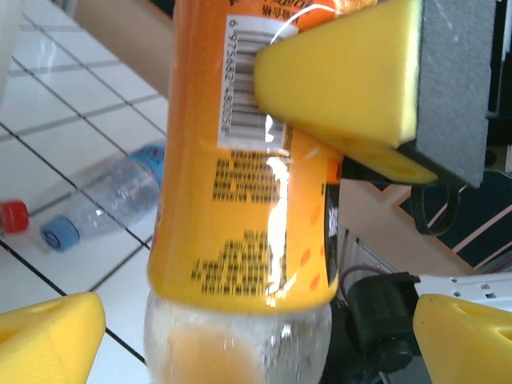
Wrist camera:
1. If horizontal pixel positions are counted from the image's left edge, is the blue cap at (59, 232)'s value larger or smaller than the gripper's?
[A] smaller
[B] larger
A
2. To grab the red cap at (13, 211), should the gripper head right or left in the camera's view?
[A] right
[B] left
B
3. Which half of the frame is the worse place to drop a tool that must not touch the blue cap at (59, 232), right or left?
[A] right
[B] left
B
